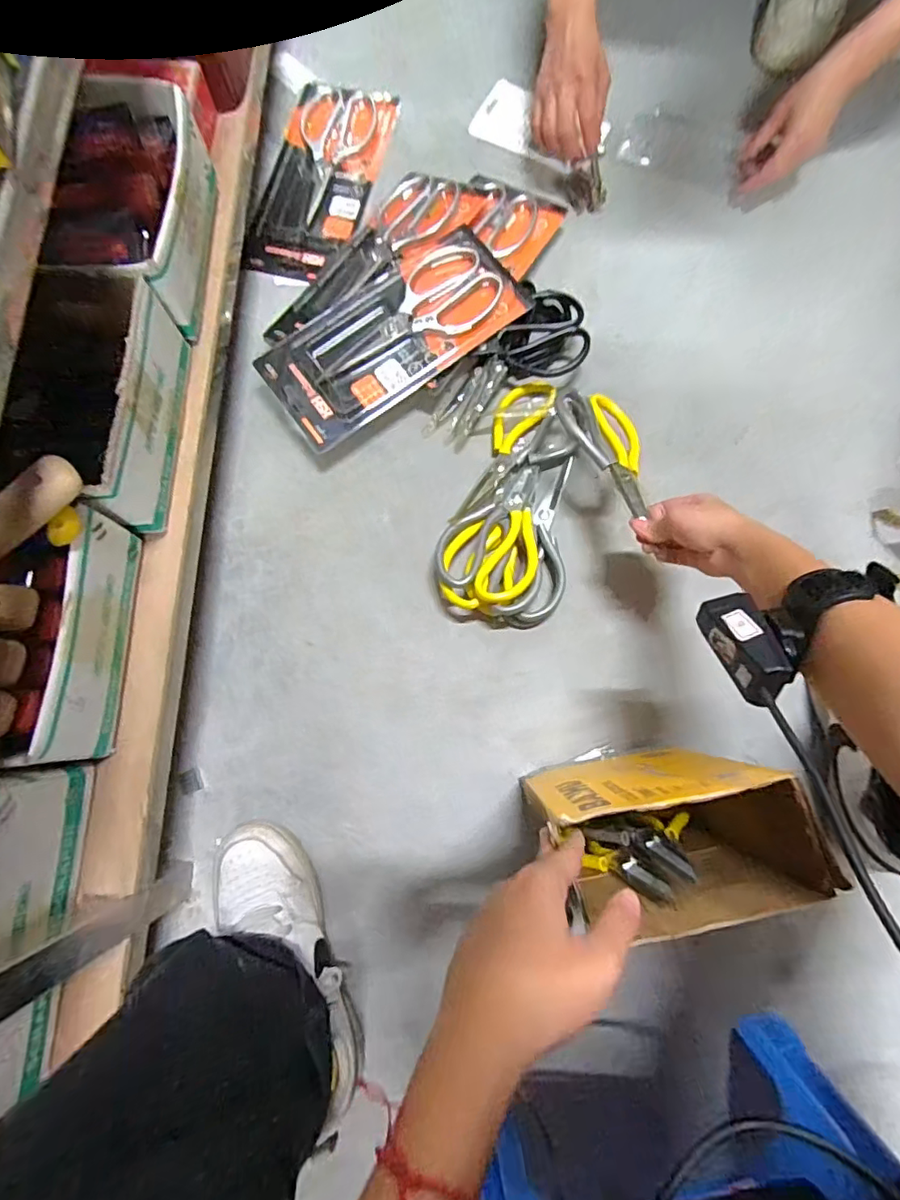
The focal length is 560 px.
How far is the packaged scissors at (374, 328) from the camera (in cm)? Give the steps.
Edge pixels: (285, 412), (498, 261)
Physical size parallel to the image plane ≈ 28.0 cm
Apparent size = √((498 − 285)² + (412 − 261)²) = 261 px
Distance = focal length × physical size ÷ apparent size = 560 × 28.0 ÷ 261 = 60.1 cm
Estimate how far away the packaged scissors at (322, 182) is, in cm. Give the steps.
Edge pixels: (355, 89), (284, 277)
Physical size parallel to the image plane ≈ 24.4 cm
Apparent size = √((355 − 284)² + (277 − 89)²) = 201 px
Distance = focal length × physical size ÷ apparent size = 560 × 24.4 ÷ 201 = 68.0 cm
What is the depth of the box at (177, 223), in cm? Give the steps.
Edge pixels: (85, 77), (194, 340)
Physical size parallel to the image plane ≈ 24.2 cm
Apparent size = √((194 − 85)² + (340 − 77)²) = 285 px
Distance = focal length × physical size ÷ apparent size = 560 × 24.2 ÷ 285 = 47.6 cm
